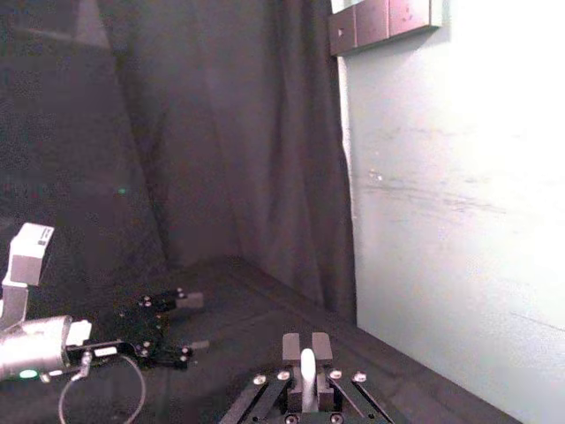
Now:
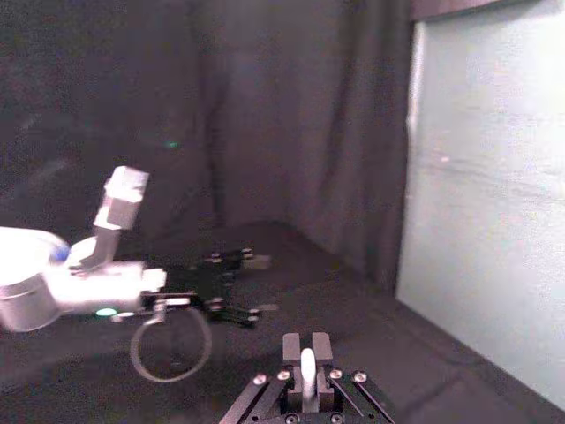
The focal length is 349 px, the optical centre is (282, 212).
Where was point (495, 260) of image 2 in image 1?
[438, 268]
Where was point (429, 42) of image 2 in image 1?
[350, 74]
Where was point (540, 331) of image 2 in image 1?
[487, 332]
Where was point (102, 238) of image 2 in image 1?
[10, 298]
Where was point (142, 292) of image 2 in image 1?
[68, 347]
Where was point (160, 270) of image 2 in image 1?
[86, 322]
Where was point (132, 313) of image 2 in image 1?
[60, 371]
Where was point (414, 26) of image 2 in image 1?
[336, 61]
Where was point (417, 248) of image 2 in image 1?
[369, 266]
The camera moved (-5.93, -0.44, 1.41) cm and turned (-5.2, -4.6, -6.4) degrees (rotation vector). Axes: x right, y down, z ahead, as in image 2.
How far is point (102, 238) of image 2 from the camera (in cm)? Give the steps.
Match in image 1: (10, 298)
Lens distortion: small
Corrected for the turn = (10, 298) rotated by (5.2, 4.6, 6.4) degrees = (50, 234)
Disparity in x = 50 - 102 = -52 px
Pixels from centre = 50 - 282 = -232 px
Depth = (focal length * move right - pixels from centre * move ahead) / disparity = (349 * (-5.93) - (-232) * 1.41) / (-52) = (-2069.57 - (-327.12)) / (-52) = -1742.45 / (-52) = 33.5 cm
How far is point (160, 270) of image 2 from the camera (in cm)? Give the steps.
Match in image 1: (86, 322)
Lens distortion: small
Corrected for the turn = (86, 322) rotated by (5.2, 4.6, 6.4) degrees = (116, 265)
Disparity in x = 116 - 160 = -44 px
Pixels from centre = 116 - 282 = -166 px
Depth = (focal length * move right - pixels from centre * move ahead) / disparity = (349 * (-5.93) - (-166) * 1.41) / (-44) = (-2069.57 - (-234.06)) / (-44) = -1835.51 / (-44) = 41.7 cm
